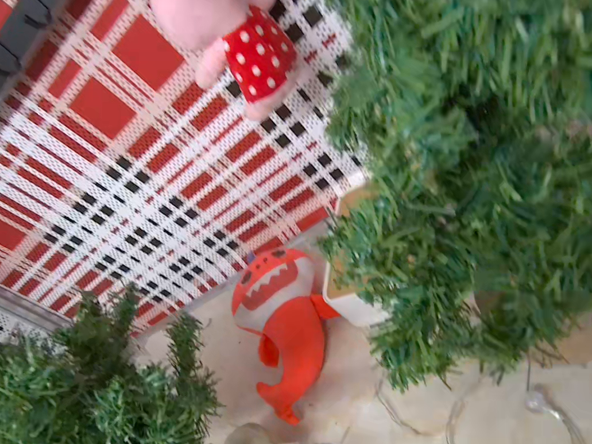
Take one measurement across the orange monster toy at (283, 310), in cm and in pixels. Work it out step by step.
Actual size ≈ 18.1 cm
Opposite edges: (265, 252), (308, 387)
Apparent size = sqrt((308 - 265)^2 + (387 - 252)^2) = 142 px
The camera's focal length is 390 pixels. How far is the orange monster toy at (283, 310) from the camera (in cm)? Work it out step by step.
Distance from the camera = focal length * actual size / apparent size = 390 * 18.1 / 142 = 49.7 cm
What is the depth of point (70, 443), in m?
0.275
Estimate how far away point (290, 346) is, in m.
0.471
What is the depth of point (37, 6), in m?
0.429
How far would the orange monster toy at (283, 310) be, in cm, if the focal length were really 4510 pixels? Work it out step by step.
Distance from the camera = focal length * actual size / apparent size = 4510 * 18.1 / 142 = 574.9 cm
